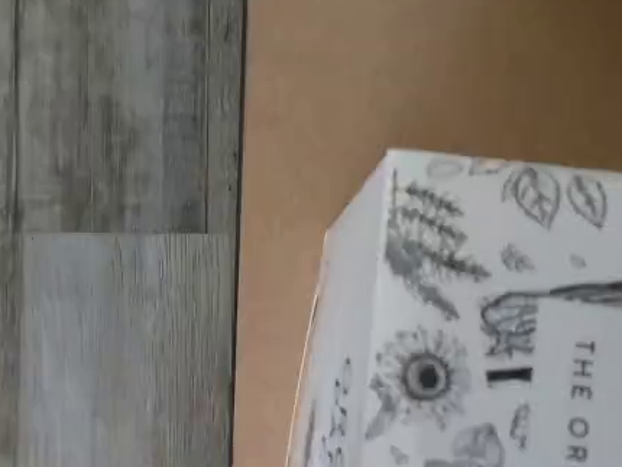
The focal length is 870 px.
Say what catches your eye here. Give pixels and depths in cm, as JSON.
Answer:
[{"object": "tan board", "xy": [375, 54], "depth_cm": 32.5}]

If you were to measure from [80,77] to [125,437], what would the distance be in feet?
0.53

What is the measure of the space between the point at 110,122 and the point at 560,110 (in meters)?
0.19

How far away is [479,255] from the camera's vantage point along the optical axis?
13.6cm

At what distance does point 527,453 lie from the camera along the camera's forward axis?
131mm

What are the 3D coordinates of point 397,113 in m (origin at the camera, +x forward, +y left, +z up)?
(0.323, -0.032, 0.044)

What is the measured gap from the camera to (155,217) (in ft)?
1.28

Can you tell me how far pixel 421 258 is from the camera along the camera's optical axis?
13.6 centimetres

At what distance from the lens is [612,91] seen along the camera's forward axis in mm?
329

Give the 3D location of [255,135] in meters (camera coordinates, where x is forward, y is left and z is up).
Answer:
(0.321, 0.021, 0.036)

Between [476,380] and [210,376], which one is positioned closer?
[476,380]

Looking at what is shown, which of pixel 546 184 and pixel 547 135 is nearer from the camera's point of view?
pixel 546 184

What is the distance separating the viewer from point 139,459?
381 millimetres

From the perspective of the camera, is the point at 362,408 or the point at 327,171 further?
the point at 327,171

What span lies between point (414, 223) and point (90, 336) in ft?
0.91

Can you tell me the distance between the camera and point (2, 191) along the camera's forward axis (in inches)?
15.19

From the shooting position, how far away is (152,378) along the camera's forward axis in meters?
0.38
